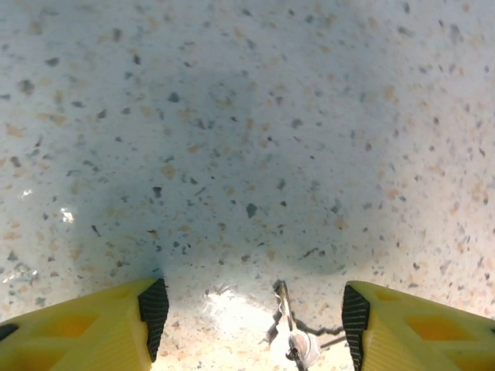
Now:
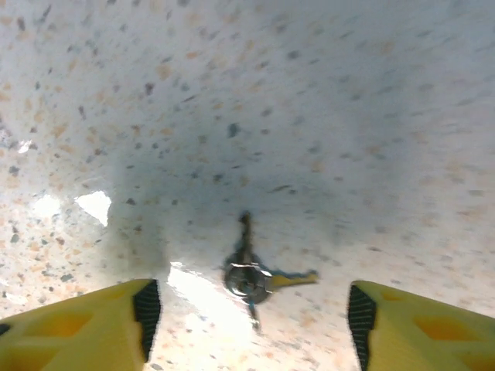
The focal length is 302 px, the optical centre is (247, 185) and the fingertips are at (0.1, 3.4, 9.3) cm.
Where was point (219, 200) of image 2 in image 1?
[250, 279]
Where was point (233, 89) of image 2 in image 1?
[242, 171]
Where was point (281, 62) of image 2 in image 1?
[286, 133]
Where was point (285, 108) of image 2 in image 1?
[298, 176]
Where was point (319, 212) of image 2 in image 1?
[351, 265]
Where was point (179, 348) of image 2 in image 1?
out of view
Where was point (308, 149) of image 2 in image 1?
[330, 209]
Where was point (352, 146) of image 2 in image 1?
[371, 195]
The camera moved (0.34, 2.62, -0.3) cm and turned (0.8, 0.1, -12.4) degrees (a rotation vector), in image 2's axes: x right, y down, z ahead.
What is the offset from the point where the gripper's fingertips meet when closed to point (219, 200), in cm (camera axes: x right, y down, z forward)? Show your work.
Match in image 1: (250, 279)
Lens distortion: small
With the camera's turn undone = (250, 279) rotated by (-0.8, -0.1, 12.4) degrees = (229, 282)
Disparity in y = 282 - 200 = 82 px
Pixels from centre = 282 - 185 = 97 px
Depth = (focal length * move down - pixels from centre * move ahead) / disparity = (302 * 2.62 - 97 * (-0.3)) / 82 = (791.24 - (-29.1)) / 82 = 820.34 / 82 = 10.0 cm
Right of the camera = (x - centre x) * depth / focal length = (219 - 247) * 10.0 / 302 = -0.9 cm
Down from the camera = (y - centre y) * depth / focal length = (200 - 185) * 10.0 / 302 = 0.5 cm
Offset = (right, down, depth) - fingertips = (-0.9, 0.5, 10.0) - (0.1, 3.4, 9.3) = (-1.0, -2.9, 0.7) cm
If I closed now, would that point be between the fingertips? no
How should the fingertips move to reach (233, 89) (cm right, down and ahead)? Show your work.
Match in image 1: (242, 171)
Lens distortion: small
With the camera's turn undone = (242, 171) rotated by (-0.8, -0.1, 12.4) degrees = (244, 174)
Disparity in y = 174 - 89 = 85 px
Pixels from centre = 174 - 185 = -11 px
Depth = (focal length * move down - pixels from centre * move ahead) / disparity = (302 * 2.62 - (-11) * (-0.3)) / 85 = (791.24 - 3.3) / 85 = 787.94 / 85 = 9.3 cm
Right of the camera = (x - centre x) * depth / focal length = (233 - 247) * 9.3 / 302 = -0.4 cm
Down from the camera = (y - centre y) * depth / focal length = (89 - 185) * 9.3 / 302 = -3.0 cm
Offset = (right, down, depth) - fingertips = (-0.4, -3.0, 9.3) - (0.1, 3.4, 9.3) = (-0.5, -6.4, 0.0) cm
If I closed now, would that point be between the fingertips? no
